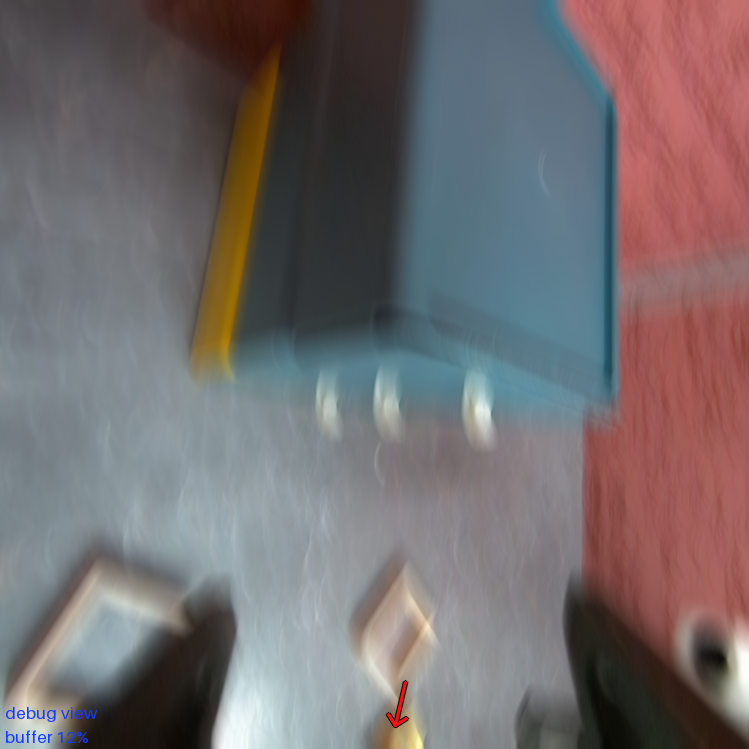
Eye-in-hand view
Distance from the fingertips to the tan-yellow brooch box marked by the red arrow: 398 millimeters.
